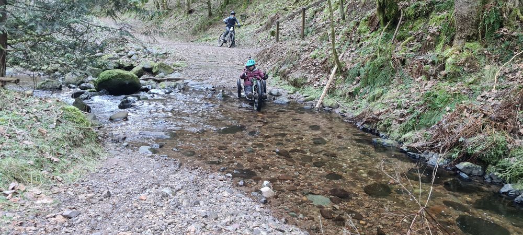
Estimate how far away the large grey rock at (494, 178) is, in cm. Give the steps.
Opposite edges: (483, 177), (502, 180)
Real span ≈ 27.9 cm
Apparent span = √((502 - 483)² + (180 - 177)²) = 19 px
Focal length ≈ 310 px
Distance = focal length × real span / apparent span = 310 × 27.9 / 19 = 455.2 cm
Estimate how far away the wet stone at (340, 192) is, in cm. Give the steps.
Opposite edges: (330, 190), (350, 196)
Real span ≈ 30.0 cm
Apparent span = √((350 - 330)² + (196 - 190)²) = 21 px
Distance = focal length × real span / apparent span = 310 × 30.0 / 21 = 442.9 cm
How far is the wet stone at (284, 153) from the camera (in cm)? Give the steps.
Opposite edges: (274, 151), (291, 156)
Real span ≈ 32.0 cm
Apparent span = √((291 - 274)² + (156 - 151)²) = 18 px
Distance = focal length × real span / apparent span = 310 × 32.0 / 18 = 551.1 cm
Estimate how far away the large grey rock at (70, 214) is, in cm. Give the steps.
Opposite edges: (61, 214), (80, 213)
Real span ≈ 18.9 cm
Apparent span = √((80 - 61)² + (214 - 213)²) = 19 px
Distance = focal length × real span / apparent span = 310 × 18.9 / 19 = 308.4 cm
